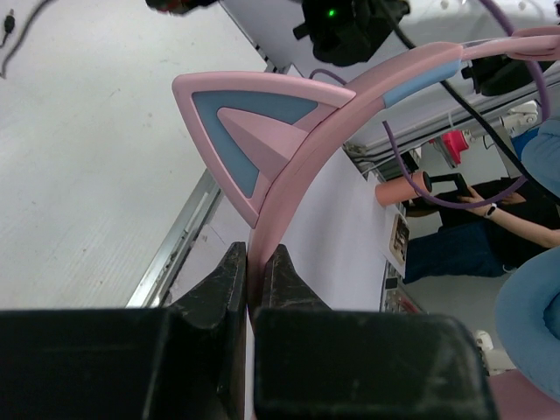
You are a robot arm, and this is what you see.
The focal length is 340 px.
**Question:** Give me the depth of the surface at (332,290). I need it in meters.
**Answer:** 0.680

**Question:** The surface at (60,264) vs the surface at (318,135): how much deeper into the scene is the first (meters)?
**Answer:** 0.232

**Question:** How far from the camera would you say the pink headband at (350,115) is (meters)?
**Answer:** 0.102

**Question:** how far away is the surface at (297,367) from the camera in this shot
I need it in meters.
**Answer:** 0.032

